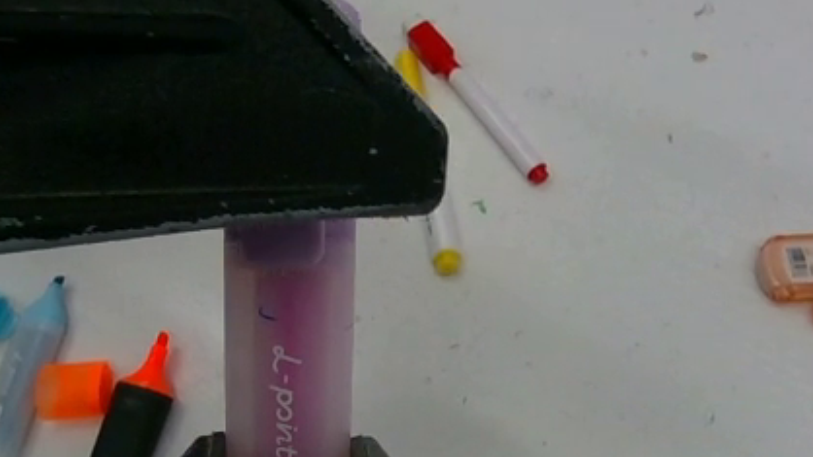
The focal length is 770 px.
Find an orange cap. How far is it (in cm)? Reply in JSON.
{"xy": [72, 391], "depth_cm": 34.3}
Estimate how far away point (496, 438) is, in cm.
30.7
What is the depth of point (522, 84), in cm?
36.8
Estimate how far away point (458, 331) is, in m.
0.33
